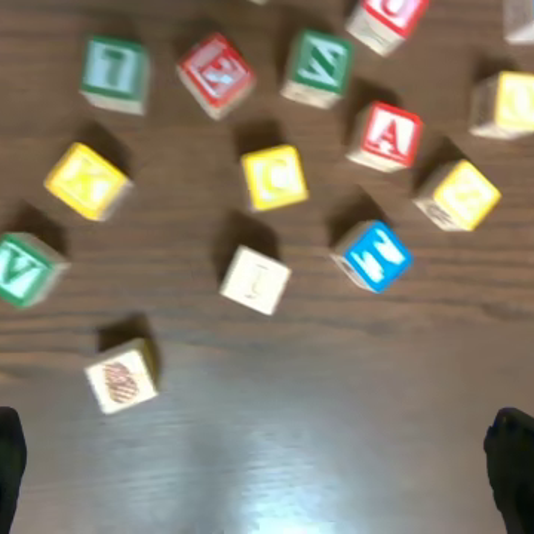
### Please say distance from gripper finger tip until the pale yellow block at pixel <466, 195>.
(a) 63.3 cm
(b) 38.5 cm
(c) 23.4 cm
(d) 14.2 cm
c

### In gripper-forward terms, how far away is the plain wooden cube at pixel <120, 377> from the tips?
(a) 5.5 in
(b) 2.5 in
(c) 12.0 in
a

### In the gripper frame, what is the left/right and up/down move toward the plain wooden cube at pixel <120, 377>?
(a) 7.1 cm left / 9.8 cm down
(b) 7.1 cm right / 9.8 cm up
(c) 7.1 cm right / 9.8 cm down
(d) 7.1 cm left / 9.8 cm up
a

